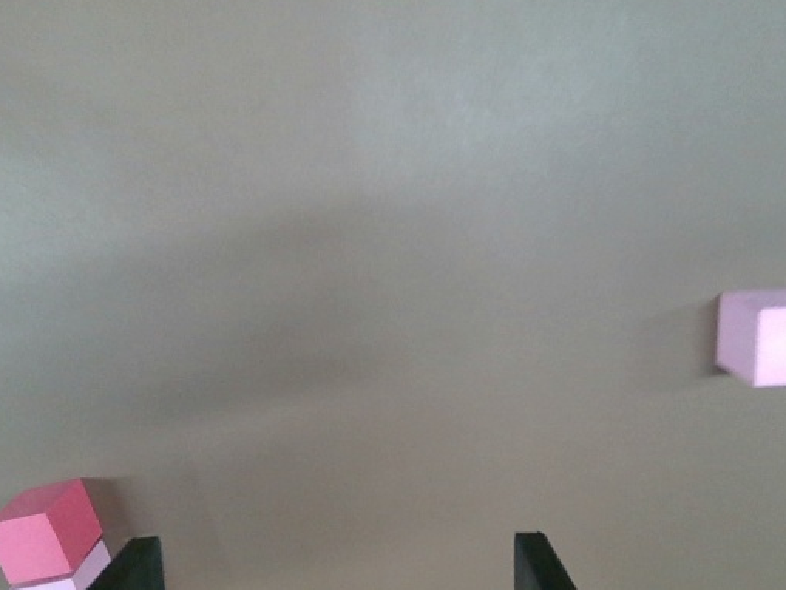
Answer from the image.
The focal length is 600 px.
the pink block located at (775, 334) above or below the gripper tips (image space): above
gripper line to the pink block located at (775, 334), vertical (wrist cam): 0.02 m up
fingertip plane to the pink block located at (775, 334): 0.29 m
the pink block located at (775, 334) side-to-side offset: 0.31 m to the right
